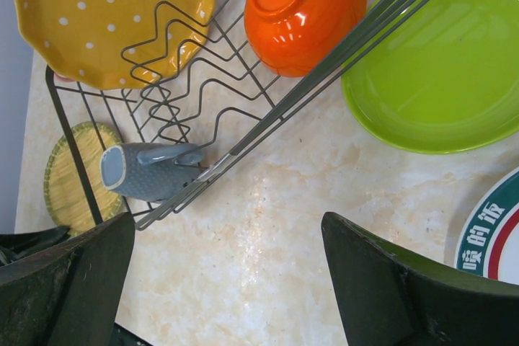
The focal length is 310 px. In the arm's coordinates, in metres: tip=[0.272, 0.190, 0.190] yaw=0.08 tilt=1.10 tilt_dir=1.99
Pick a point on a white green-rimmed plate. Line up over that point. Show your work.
White green-rimmed plate: at (507, 230)
Going straight down, the gripper lands at: (334, 217)
Error right in the image ≈ 0.126 m
Error up in the image ≈ -0.009 m
Image right, in the arm's axes = (cos(yaw), sin(yaw)) = (cos(0.08), sin(0.08)) = (0.997, 0.080)
Image up, in the arm's axes = (-sin(yaw), cos(yaw)) = (-0.080, 0.997)
Move = error right × image right + error up × image up = 0.126 × (0.997, 0.080) + (-0.009) × (-0.080, 0.997) = (0.126, 0.001) m
Goal = tip + move = (0.272, 0.190) + (0.126, 0.001) = (0.398, 0.191) m
Length of the move = √(0.126² + 0.001²) = 0.126 m
Lined up to begin with (within 0.02 m)? 0.126 ≥ 0.02, so no
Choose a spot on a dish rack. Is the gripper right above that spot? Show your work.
Dish rack: at (290, 101)
Going straight down, the gripper lands at: (334, 217)
Error right in the image ≈ 0.004 m
Error up in the image ≈ 0.079 m
Image right, in the arm's axes = (cos(yaw), sin(yaw)) = (cos(0.08), sin(0.08)) = (0.997, 0.080)
Image up, in the arm's axes = (-sin(yaw), cos(yaw)) = (-0.080, 0.997)
Move = error right × image right + error up × image up = 0.004 × (0.997, 0.080) + 0.079 × (-0.080, 0.997) = (-0.002, 0.079) m
Goal = tip + move = (0.272, 0.190) + (-0.002, 0.079) = (0.270, 0.269) m
Length of the move = √((-0.002)² + 0.079²) = 0.079 m
Lined up (within 0.02 m)? 0.079 ≥ 0.02, so no
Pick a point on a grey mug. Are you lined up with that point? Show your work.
Grey mug: at (140, 170)
Going straight down, the gripper lands at: (334, 217)
Error right in the image ≈ -0.152 m
Error up in the image ≈ 0.043 m
Image right, in the arm's axes = (cos(yaw), sin(yaw)) = (cos(0.08), sin(0.08)) = (0.997, 0.080)
Image up, in the arm's axes = (-sin(yaw), cos(yaw)) = (-0.080, 0.997)
Move = error right × image right + error up × image up = -0.152 × (0.997, 0.080) + 0.043 × (-0.080, 0.997) = (-0.155, 0.031) m
Goal = tip + move = (0.272, 0.190) + (-0.155, 0.031) = (0.117, 0.221) m
Length of the move = √((-0.155)² + 0.031²) = 0.158 m
Lined up (within 0.02 m)? 0.158 ≥ 0.02, so no
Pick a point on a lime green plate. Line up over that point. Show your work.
Lime green plate: at (450, 79)
Going straight down, the gripper lands at: (334, 217)
Error right in the image ≈ 0.100 m
Error up in the image ≈ 0.108 m
Image right, in the arm's axes = (cos(yaw), sin(yaw)) = (cos(0.08), sin(0.08)) = (0.997, 0.080)
Image up, in the arm's axes = (-sin(yaw), cos(yaw)) = (-0.080, 0.997)
Move = error right × image right + error up × image up = 0.100 × (0.997, 0.080) + 0.108 × (-0.080, 0.997) = (0.091, 0.116) m
Goal = tip + move = (0.272, 0.190) + (0.091, 0.116) = (0.363, 0.306) m
Length of the move = √(0.091² + 0.116²) = 0.147 m
Lined up to begin with (within 0.02 m)? 0.147 ≥ 0.02, so no
